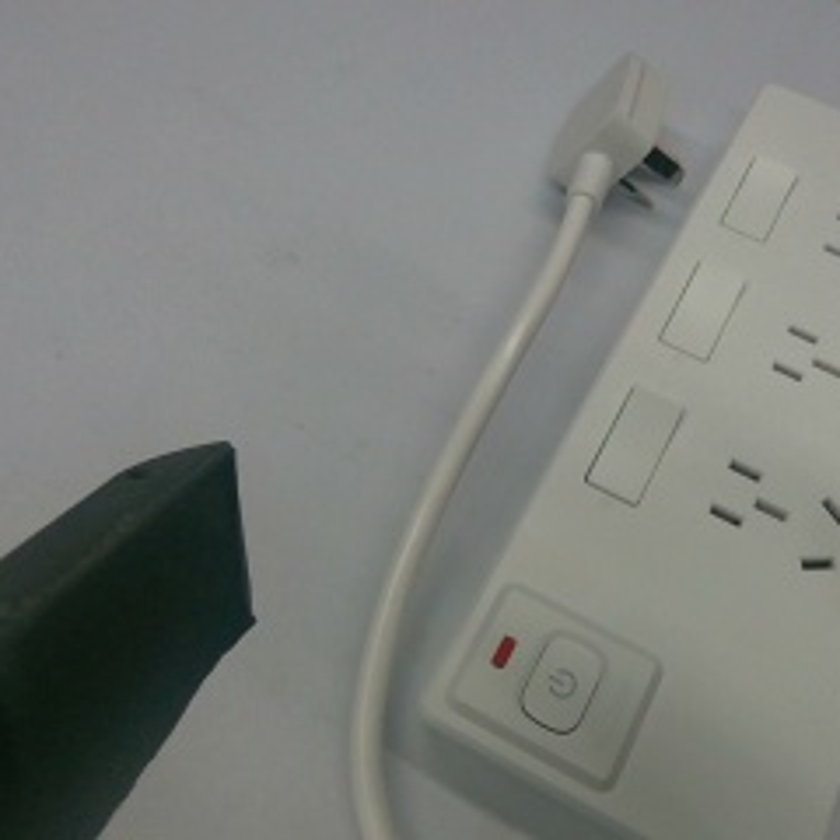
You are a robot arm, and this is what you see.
Does the power button seen at (x=572, y=663) surpass 0.03 meters in width? Yes or no? no
What does the power button seen at (x=572, y=663) measure lengthwise? Roughly is fine. 0.02 meters
